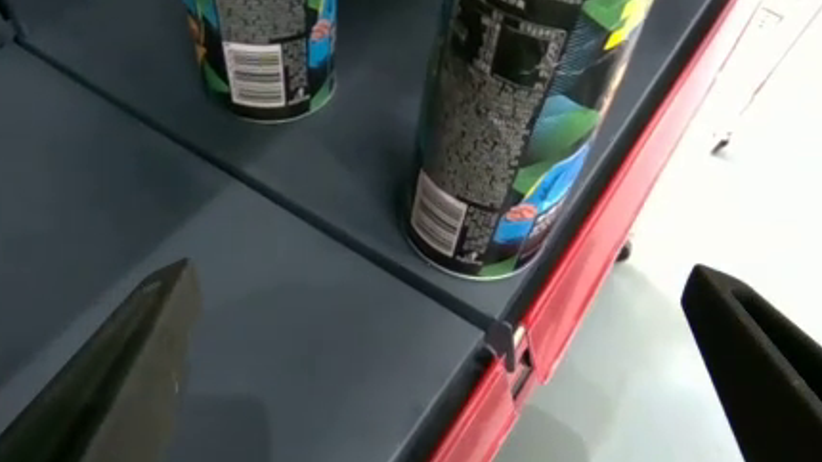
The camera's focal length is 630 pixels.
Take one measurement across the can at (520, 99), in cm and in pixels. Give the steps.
Real size ≈ 6.1 cm
Edge pixels: (430, 63), (596, 130)
Apparent size = sqrt((596 - 430)^2 + (130 - 63)^2) = 179 px
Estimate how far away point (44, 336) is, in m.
0.242
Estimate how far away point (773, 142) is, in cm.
165.0
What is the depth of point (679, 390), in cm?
124.4
